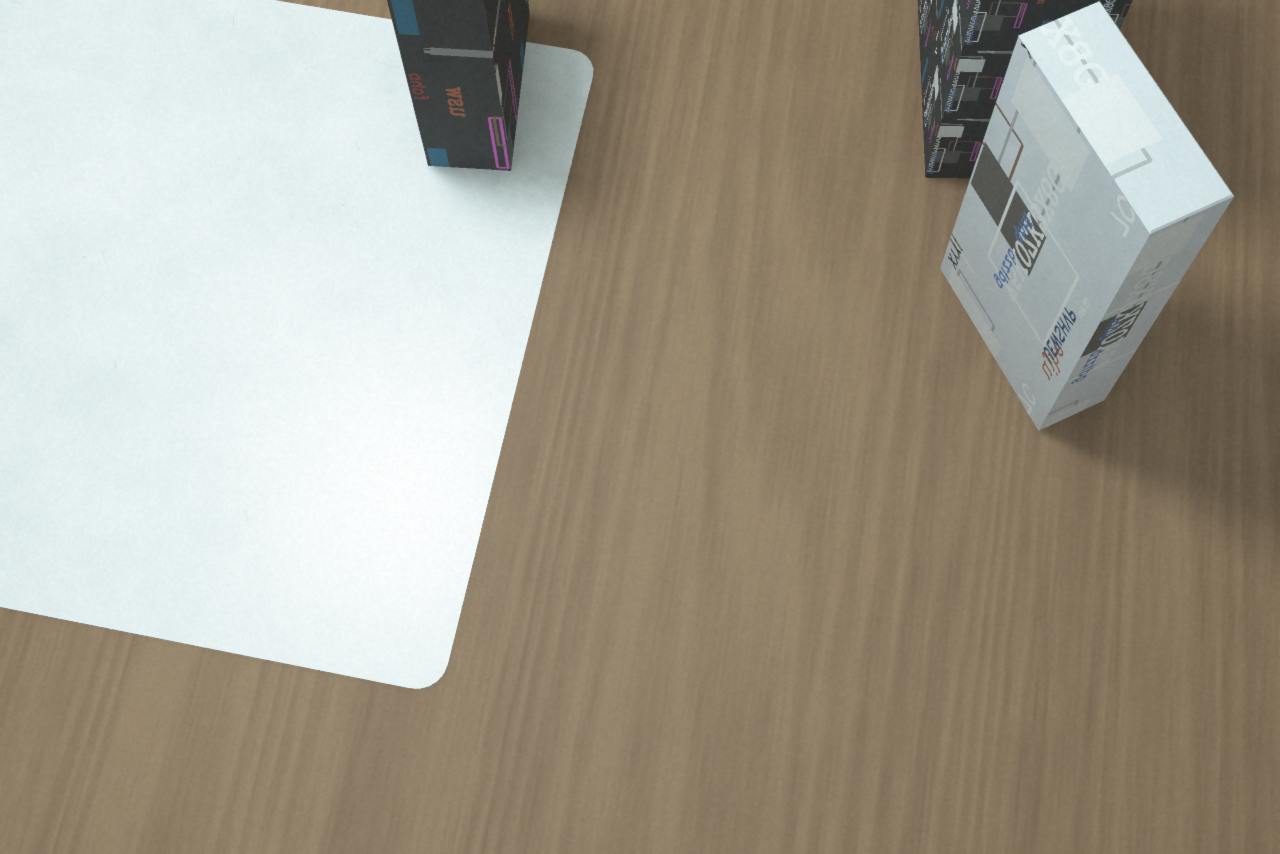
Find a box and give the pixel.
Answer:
(1078, 214)

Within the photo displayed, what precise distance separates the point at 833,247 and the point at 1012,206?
0.127 meters

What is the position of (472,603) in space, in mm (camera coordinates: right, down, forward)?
(-73, 77, 741)

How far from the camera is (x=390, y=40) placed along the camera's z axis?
84.6 cm

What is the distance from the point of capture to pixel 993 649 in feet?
2.397

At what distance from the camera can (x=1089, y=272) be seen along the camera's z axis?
0.650m

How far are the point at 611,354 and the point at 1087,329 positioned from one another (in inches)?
8.65

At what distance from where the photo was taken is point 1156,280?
2.114 ft

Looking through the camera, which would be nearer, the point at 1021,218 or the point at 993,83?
the point at 1021,218

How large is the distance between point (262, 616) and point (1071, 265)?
1.212 feet

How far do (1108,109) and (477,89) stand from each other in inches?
11.07

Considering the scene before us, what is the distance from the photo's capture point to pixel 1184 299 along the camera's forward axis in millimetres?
791

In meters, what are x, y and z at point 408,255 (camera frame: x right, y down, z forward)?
(-0.109, -0.081, 0.802)

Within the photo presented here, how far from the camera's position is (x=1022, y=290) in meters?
0.717

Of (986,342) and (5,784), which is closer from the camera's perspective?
(5,784)

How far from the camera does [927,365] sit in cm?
78.0

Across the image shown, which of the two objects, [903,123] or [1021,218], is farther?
[903,123]

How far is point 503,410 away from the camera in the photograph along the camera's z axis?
77.3 centimetres
